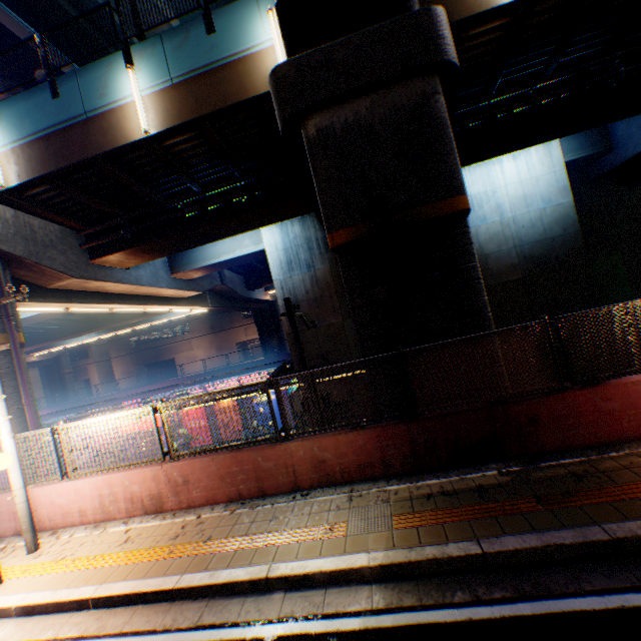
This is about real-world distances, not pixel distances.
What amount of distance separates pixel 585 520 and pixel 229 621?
451cm

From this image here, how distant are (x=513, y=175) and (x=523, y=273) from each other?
4806 mm

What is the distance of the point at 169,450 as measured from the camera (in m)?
6.52

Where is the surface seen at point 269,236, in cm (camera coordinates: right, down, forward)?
(-278, -460, 1764)

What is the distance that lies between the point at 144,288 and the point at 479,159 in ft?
54.4

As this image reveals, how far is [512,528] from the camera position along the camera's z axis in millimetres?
4047

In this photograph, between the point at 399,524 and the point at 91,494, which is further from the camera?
the point at 91,494

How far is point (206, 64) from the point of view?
8656 millimetres

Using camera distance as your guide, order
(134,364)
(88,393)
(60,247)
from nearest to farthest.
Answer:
(60,247) < (134,364) < (88,393)

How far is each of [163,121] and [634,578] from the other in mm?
12486

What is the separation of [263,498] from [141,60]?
1171 cm

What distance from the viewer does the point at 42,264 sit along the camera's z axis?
11242 millimetres

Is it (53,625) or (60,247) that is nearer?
(53,625)

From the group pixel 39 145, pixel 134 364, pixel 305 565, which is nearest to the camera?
pixel 305 565

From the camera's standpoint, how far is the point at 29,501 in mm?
6465

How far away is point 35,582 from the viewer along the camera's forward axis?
5.34 meters

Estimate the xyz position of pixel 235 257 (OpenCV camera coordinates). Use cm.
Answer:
(-480, -355, 1819)

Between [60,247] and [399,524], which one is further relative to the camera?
[60,247]

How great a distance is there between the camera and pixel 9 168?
32.0 feet

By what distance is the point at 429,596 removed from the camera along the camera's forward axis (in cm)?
362

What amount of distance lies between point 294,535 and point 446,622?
2.35 meters

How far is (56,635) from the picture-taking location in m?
4.36

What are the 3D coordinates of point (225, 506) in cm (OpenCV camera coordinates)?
(-186, 365, 630)
